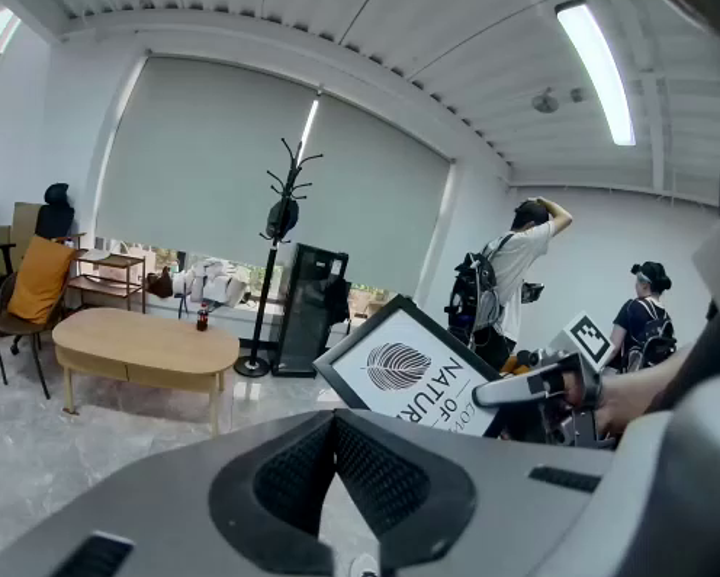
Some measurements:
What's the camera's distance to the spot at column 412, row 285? The depth is 272 centimeters.
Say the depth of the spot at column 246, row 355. It's about 169 centimeters away.
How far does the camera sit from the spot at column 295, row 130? The depth is 174 centimeters.
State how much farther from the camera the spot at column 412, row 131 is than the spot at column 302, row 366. Estimated 52 centimeters.
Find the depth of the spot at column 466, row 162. It's 240 centimeters away.
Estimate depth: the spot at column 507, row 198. Roughly 283 centimeters from the viewpoint.
